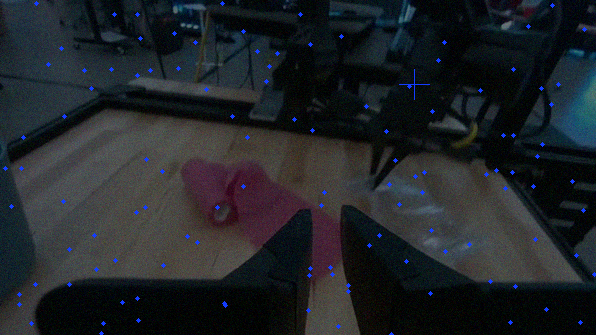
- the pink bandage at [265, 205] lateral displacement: left by 0.053 m
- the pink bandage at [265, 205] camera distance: 0.370 m
